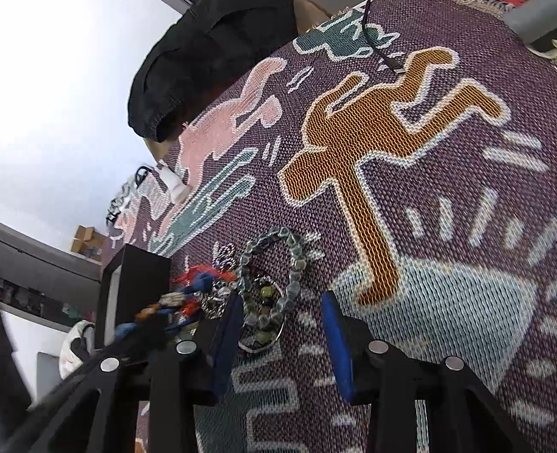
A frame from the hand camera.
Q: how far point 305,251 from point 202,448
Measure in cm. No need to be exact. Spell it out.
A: nineteen centimetres
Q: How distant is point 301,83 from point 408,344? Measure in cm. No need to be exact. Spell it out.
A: twenty-six centimetres
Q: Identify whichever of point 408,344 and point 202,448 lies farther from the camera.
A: point 202,448
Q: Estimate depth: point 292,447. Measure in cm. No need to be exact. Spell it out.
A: twelve centimetres
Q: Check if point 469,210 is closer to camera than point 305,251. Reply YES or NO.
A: YES
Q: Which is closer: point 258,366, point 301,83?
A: point 258,366
